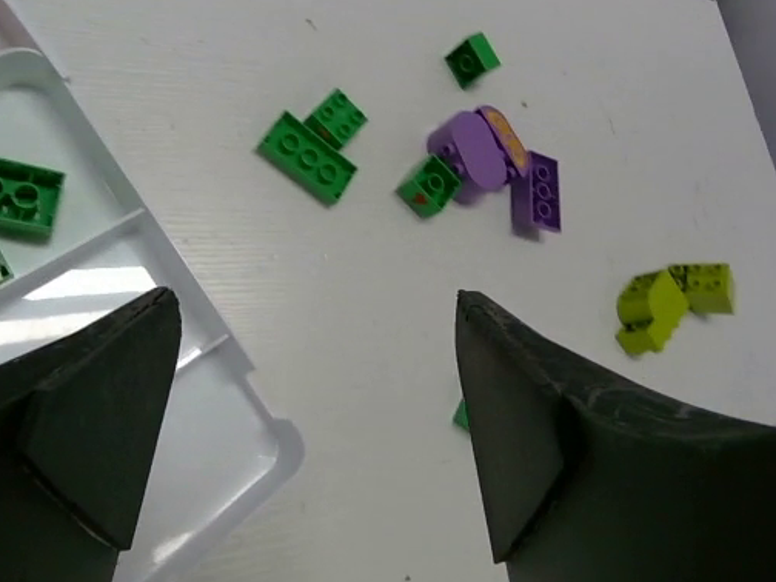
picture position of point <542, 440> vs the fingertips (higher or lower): lower
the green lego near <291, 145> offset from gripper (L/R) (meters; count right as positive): -0.026
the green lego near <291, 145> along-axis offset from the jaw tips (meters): 0.218
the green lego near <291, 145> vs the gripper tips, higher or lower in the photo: higher
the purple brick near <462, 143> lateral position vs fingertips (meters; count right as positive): 0.095
